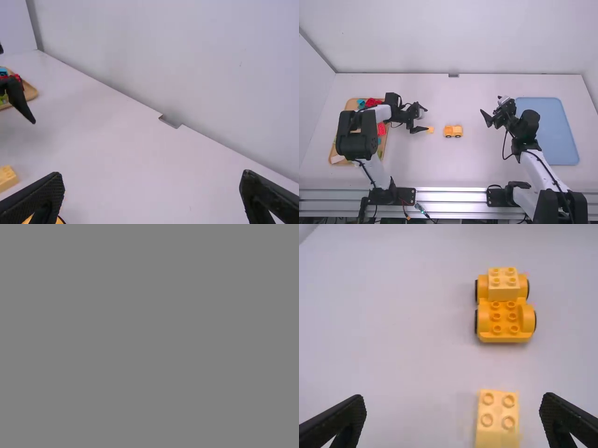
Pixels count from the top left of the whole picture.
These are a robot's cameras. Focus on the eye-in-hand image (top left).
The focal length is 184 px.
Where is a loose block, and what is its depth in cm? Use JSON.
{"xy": [7, 177], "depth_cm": 31.2}
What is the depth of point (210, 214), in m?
0.32
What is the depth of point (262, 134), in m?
0.42
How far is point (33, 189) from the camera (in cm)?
7.3
